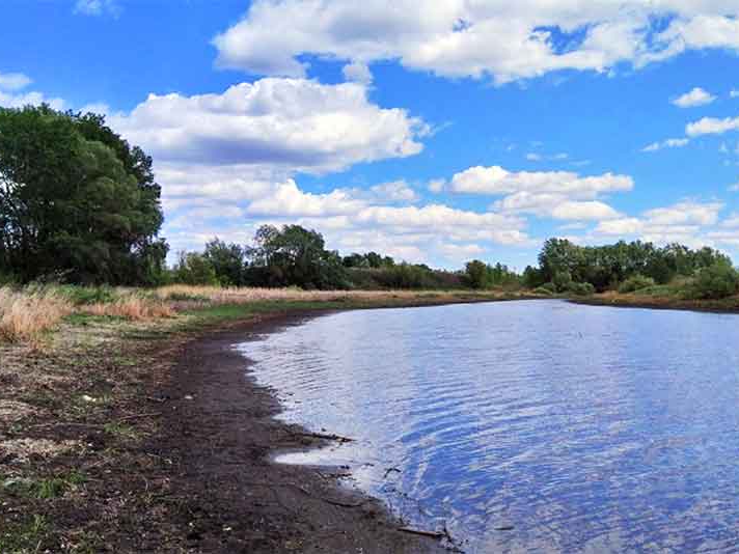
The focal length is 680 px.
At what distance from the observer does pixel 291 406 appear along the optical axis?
1323 centimetres

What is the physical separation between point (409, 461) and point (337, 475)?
4.15ft

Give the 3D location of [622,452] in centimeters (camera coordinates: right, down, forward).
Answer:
(359, 250, 965)

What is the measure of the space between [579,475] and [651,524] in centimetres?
166

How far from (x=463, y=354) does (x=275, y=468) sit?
14.9m

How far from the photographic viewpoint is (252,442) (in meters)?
9.81

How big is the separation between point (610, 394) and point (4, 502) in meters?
12.0

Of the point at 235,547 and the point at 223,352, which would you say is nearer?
the point at 235,547

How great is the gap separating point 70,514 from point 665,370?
16219mm

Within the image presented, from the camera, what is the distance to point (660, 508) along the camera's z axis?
7296 millimetres

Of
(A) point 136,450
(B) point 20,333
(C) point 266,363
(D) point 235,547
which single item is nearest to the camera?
(D) point 235,547

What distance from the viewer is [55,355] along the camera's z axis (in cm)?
1548

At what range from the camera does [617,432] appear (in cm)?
1096

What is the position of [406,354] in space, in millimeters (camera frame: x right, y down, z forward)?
(1238, 2593, 22914)

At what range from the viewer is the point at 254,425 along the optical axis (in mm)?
11024

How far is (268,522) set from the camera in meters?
6.40

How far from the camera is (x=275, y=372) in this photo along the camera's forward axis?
59.7 ft

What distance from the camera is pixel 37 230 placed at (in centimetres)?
4653

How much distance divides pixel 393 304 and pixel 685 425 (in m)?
65.2

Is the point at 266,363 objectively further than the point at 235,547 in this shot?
Yes

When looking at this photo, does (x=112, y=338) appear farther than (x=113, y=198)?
No

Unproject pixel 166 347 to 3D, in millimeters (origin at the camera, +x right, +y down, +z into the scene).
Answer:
(-6742, 2332, 22937)

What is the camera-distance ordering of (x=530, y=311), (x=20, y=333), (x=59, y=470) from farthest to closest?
(x=530, y=311)
(x=20, y=333)
(x=59, y=470)
